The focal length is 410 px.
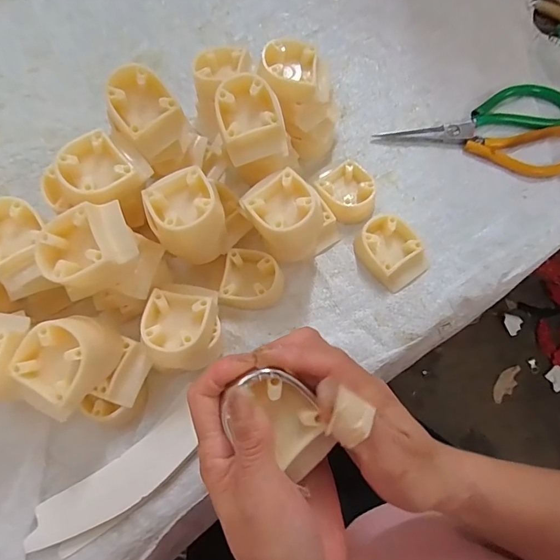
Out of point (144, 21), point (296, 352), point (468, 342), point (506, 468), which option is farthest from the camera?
point (468, 342)

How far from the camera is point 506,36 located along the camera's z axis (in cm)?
43.6

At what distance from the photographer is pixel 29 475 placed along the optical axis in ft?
0.991

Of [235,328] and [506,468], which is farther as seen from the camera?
[235,328]

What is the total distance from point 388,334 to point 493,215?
153mm

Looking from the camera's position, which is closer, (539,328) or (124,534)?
(124,534)

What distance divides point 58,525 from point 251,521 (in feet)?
0.614

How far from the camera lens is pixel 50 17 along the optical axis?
0.479 metres

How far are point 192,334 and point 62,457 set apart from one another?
0.145 m

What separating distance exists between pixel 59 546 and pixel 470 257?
1.288 feet

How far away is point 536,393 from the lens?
1020mm

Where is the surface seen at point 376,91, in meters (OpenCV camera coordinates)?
(0.101, -0.197, 0.438)

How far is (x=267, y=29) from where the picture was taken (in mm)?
475

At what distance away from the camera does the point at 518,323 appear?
105.3 centimetres

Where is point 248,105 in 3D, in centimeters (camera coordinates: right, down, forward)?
(-2.4, -13.3, 31.6)

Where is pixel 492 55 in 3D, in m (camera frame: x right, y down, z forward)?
(0.221, -0.233, 0.437)

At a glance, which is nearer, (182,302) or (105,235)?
(105,235)

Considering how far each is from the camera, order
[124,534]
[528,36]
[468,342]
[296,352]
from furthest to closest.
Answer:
1. [468,342]
2. [528,36]
3. [124,534]
4. [296,352]

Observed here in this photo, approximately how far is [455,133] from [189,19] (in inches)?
12.92

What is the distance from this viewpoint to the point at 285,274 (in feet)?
1.199

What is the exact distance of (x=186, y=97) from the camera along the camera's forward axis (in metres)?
0.439

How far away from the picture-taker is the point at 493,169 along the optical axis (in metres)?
0.394

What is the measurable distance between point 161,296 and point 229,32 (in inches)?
13.57
